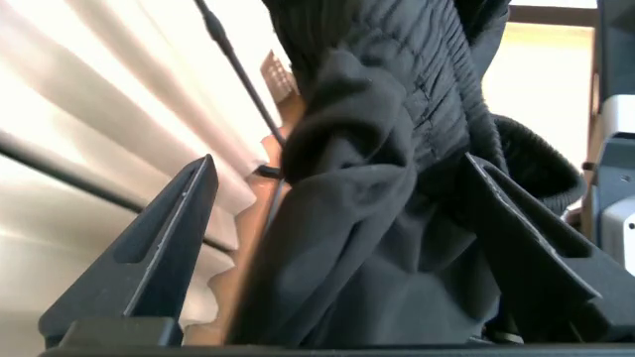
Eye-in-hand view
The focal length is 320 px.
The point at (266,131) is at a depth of 144 cm.
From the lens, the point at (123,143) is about 75 cm away.
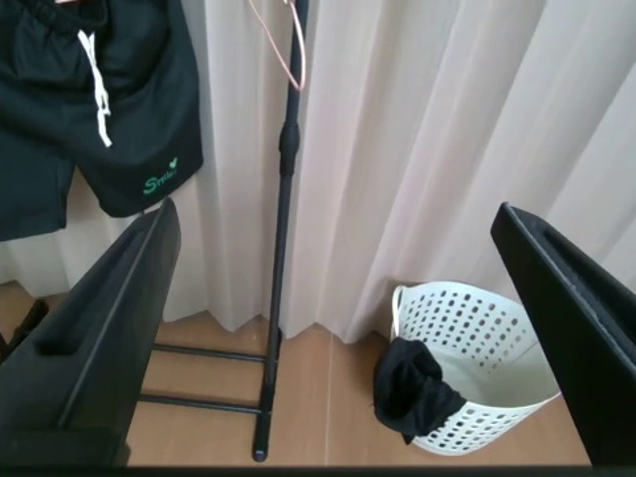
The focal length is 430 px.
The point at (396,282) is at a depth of 124 cm.
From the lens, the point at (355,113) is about 92 cm away.
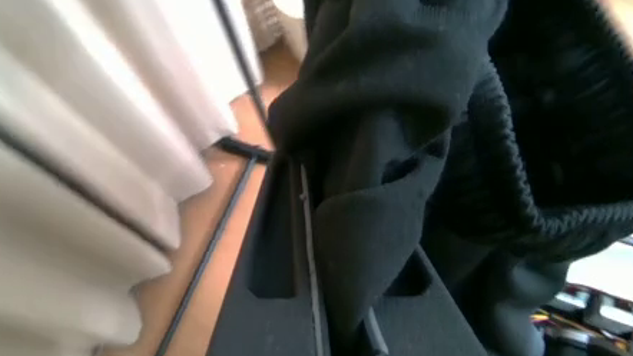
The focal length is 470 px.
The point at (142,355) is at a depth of 120 cm.
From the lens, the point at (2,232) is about 78 cm away.
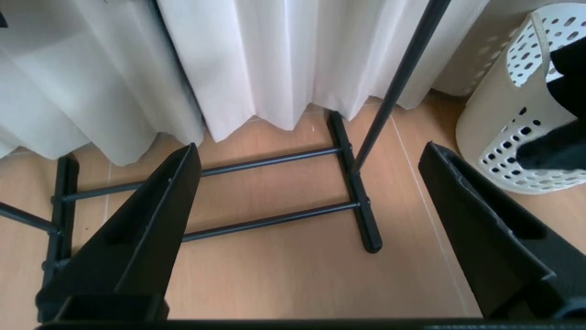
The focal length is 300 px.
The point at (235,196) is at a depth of 79 cm.
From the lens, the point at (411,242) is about 75 cm away.
